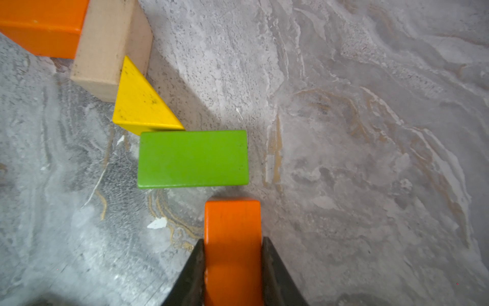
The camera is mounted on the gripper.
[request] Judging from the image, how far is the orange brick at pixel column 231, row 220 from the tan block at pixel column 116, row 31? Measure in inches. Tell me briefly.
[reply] Just about 5 inches.
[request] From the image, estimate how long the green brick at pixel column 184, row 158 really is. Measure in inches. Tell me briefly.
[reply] 2 inches, roughly.
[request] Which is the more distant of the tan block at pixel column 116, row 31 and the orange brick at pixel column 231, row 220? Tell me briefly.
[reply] The tan block is the farther one.
